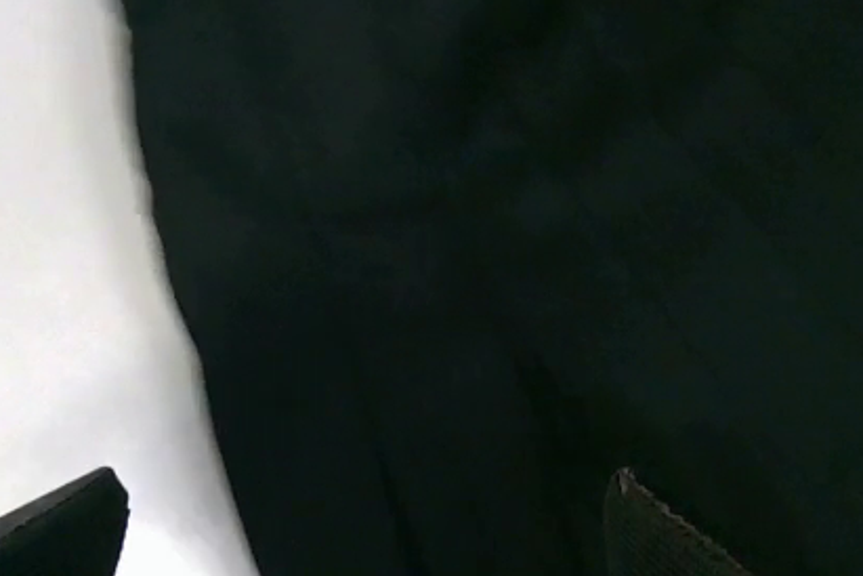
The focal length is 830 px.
### The fabric at pixel [557, 181] within 20 in of the fingers' ends?
Yep.

